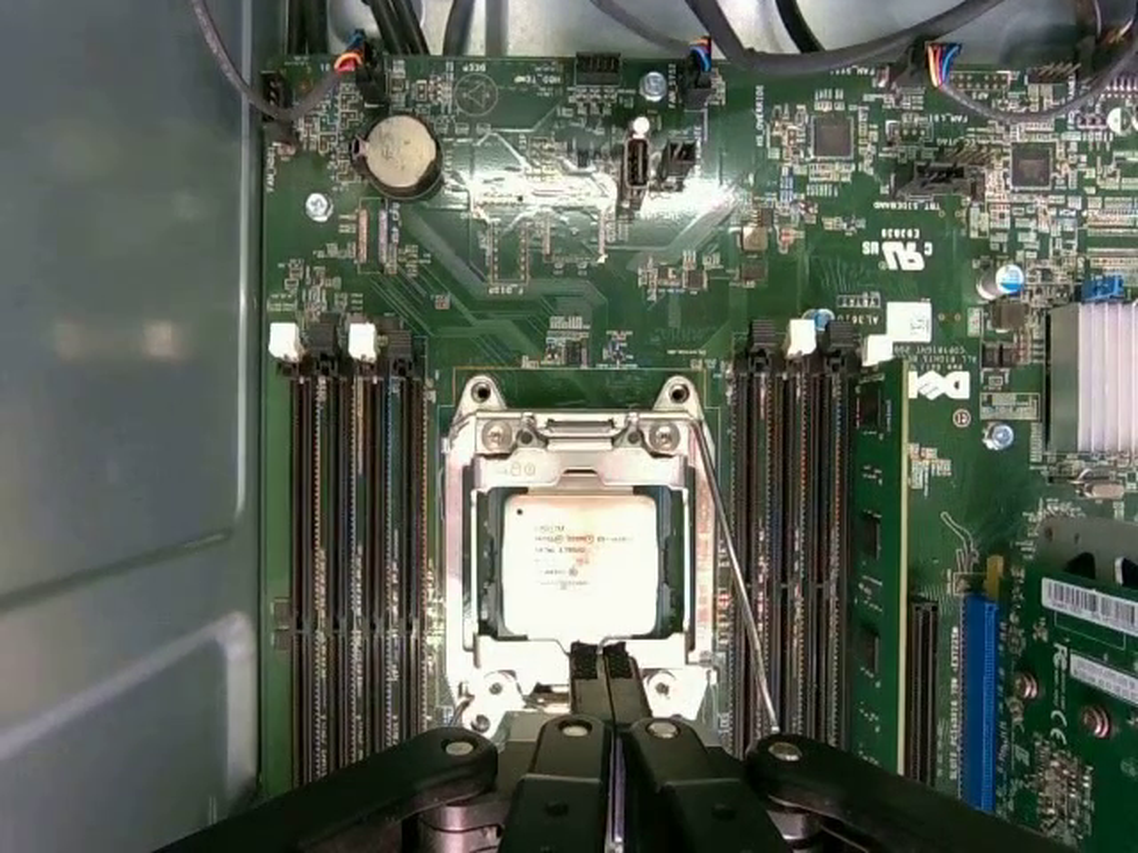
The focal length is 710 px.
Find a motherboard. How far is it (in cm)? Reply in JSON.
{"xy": [591, 292], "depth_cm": 20.3}
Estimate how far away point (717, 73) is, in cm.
20.3
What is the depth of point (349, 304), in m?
0.202
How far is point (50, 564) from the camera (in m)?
0.121
